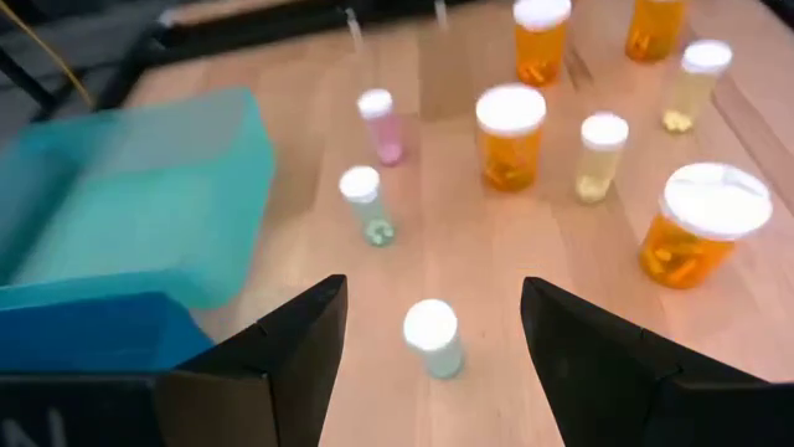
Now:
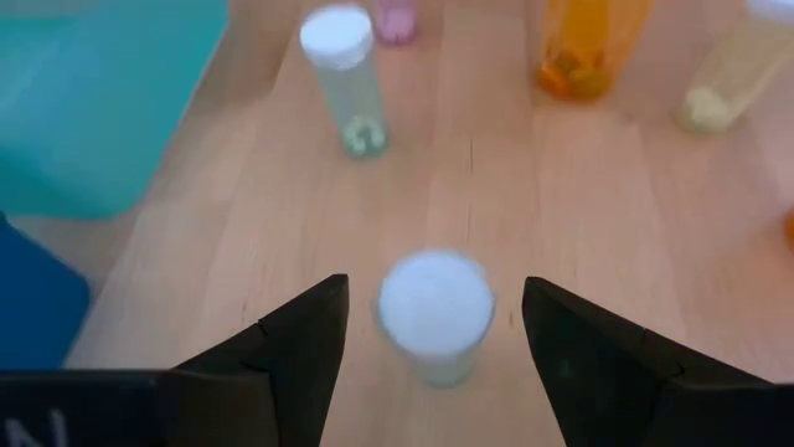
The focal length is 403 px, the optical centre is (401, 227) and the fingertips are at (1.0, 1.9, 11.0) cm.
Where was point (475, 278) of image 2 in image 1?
[456, 313]
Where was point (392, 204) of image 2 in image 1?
[402, 273]
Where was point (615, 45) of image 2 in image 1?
[528, 157]
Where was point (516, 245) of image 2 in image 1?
[482, 289]
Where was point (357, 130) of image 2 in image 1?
[375, 229]
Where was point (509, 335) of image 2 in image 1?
[484, 345]
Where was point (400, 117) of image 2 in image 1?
[401, 216]
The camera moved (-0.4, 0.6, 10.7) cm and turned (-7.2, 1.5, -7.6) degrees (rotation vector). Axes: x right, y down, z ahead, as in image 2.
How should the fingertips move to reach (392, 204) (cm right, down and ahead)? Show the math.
Match in image 1: (402, 273)
Lens distortion: small
Corrected for the turn = (402, 273) rotated by (7.2, -1.5, 7.6) degrees = (389, 221)
Disparity in y = 221 − 204 = 17 px
Pixels from centre = 221 − 227 = -6 px
Depth = (focal length × move down − pixels from centre × move ahead) ÷ disparity = (403 × 0.6 − (-6) × 10.7) ÷ 17 = (241.8 − (-64.2)) ÷ 17 = 306 ÷ 17 = 18.0 cm
Right of the camera = (x − centre x) × depth ÷ focal length = (392 − 401) × 18.0 ÷ 403 = -0.4 cm
Down from the camera = (y − centre y) × depth ÷ focal length = (204 − 227) × 18.0 ÷ 403 = -1.0 cm
Offset = (right, down, depth) − fingertips = (-0.4, -1.0, 18.0) − (1.0, 1.9, 11.0) = (-1.4, -2.9, 7.0) cm
Between the fingers? no
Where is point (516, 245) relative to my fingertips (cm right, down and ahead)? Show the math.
Match in image 1: (482, 289)
Lens distortion: small
Corrected for the turn = (482, 289) rotated by (7.2, -1.5, 7.6) degrees = (465, 247)
Disparity in x = 465 − 516 = -51 px
Pixels from centre = 465 − 401 = 64 px
Depth = (focal length × move right − pixels from centre × move ahead) ÷ disparity = (403 × (-0.4) − 64 × 10.7) ÷ (-51) = (-161.2 − 684.8) ÷ (-51) = -846 ÷ (-51) = 16.6 cm
Right of the camera = (x − centre x) × depth ÷ focal length = (516 − 401) × 16.6 ÷ 403 = 4.7 cm
Down from the camera = (y − centre y) × depth ÷ focal length = (245 − 227) × 16.6 ÷ 403 = 0.7 cm
Offset = (right, down, depth) − fingertips = (4.7, 0.7, 16.6) − (1.0, 1.9, 11.0) = (3.7, -1.2, 5.6) cm
Between the fingers? no
